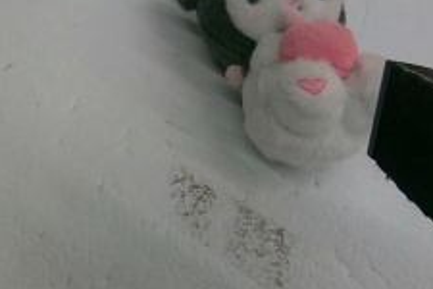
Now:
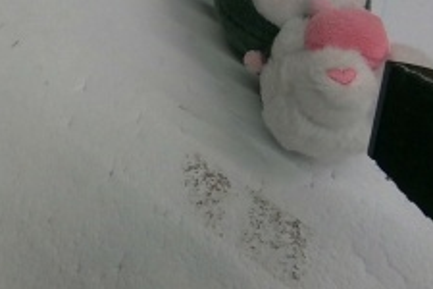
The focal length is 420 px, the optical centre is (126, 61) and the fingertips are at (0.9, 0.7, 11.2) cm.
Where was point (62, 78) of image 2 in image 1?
[53, 97]
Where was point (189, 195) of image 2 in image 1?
[176, 207]
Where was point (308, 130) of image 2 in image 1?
[286, 139]
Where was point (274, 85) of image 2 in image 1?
[253, 97]
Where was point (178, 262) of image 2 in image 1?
[165, 273]
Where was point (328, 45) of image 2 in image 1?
[299, 57]
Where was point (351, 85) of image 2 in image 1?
[321, 95]
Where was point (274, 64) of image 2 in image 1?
[252, 77]
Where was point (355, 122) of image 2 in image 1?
[328, 129]
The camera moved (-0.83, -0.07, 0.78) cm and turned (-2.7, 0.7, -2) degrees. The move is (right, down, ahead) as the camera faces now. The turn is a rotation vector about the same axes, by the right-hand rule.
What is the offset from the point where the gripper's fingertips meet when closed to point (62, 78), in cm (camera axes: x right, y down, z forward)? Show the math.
In image 1: (53, 97)
Lens distortion: small
Without the rotation = (53, 97) rotated by (2.7, -0.7, 2) degrees = (47, 75)
Shift in x = 47 - 62 = -15 px
Pixels from centre = 47 - 126 = -79 px
Depth = (focal length × move right - pixels from centre × move ahead) / shift = (420 × (-0.83) - (-79) × 0.78) / (-15) = (-348.6 - (-61.62)) / (-15) = -286.98 / (-15) = 19.1 cm
Right of the camera = (x - centre x) × depth / focal length = (62 - 126) × 19.1 / 420 = -2.9 cm
Down from the camera = (y - centre y) × depth / focal length = (78 - 61) × 19.1 / 420 = 0.8 cm
From the fingertips = (right, down, depth) - fingertips = (-2.9, 0.8, 19.1) - (0.9, 0.7, 11.2) = (-3.8, 0.1, 7.9) cm
Between the fingers? no
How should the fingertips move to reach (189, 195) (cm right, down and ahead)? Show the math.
In image 1: (176, 207)
Lens distortion: small
Without the rotation = (176, 207) rotated by (2.7, -0.7, 2) degrees = (165, 187)
Shift in x = 165 - 189 = -24 px
Pixels from centre = 165 - 126 = 39 px
Depth = (focal length × move right - pixels from centre × move ahead) / shift = (420 × (-0.83) - 39 × 0.78) / (-24) = (-348.6 - 30.42) / (-24) = -379.02 / (-24) = 15.8 cm
Right of the camera = (x - centre x) × depth / focal length = (189 - 126) × 15.8 / 420 = 2.4 cm
Down from the camera = (y - centre y) × depth / focal length = (195 - 61) × 15.8 / 420 = 5.0 cm
From the fingertips = (right, down, depth) - fingertips = (2.4, 5.0, 15.8) - (0.9, 0.7, 11.2) = (1.5, 4.3, 4.6) cm
Between the fingers? no
